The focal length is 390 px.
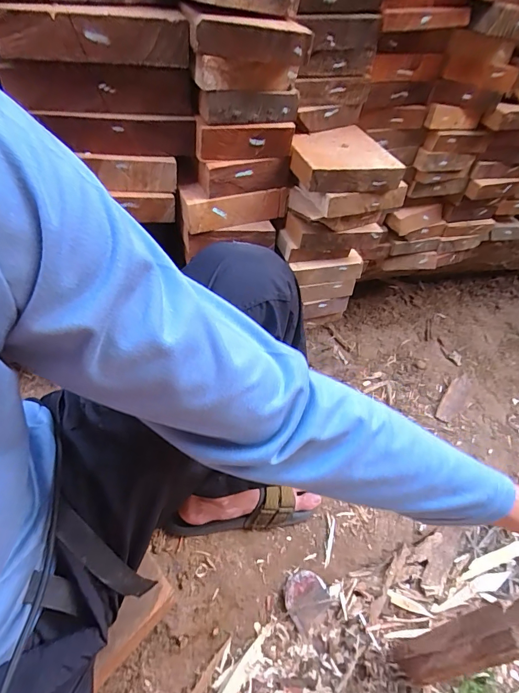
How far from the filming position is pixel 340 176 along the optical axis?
48.4 cm

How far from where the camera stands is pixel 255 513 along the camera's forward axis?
0.638 m

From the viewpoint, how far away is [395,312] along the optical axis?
3.391 feet

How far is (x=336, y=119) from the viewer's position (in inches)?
21.50

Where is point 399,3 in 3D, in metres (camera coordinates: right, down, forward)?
(0.172, -0.419, 0.476)

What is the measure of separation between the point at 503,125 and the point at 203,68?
50.3 cm

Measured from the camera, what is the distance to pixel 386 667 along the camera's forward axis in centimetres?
62.7

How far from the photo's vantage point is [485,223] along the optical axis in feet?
2.709

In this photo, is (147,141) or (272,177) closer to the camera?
(147,141)

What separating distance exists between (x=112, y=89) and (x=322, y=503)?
69.2cm

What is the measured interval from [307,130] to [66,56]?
29.6 centimetres

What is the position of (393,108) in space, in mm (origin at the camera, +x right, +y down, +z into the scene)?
(201, -358, 585)

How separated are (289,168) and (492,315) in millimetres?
850

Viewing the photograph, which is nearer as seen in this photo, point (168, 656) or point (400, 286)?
point (168, 656)

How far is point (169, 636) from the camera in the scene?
0.581 metres

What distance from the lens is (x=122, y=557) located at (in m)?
0.375

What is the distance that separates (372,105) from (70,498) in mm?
628

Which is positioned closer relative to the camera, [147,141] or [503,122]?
[147,141]

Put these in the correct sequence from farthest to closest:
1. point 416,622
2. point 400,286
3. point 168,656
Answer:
point 400,286 → point 416,622 → point 168,656

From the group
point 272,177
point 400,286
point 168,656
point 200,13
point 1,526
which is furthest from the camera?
point 400,286

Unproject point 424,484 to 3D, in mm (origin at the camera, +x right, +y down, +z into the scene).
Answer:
(132, 111, 309)

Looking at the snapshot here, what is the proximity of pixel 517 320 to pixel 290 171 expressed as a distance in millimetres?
910

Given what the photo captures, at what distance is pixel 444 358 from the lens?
0.975 metres
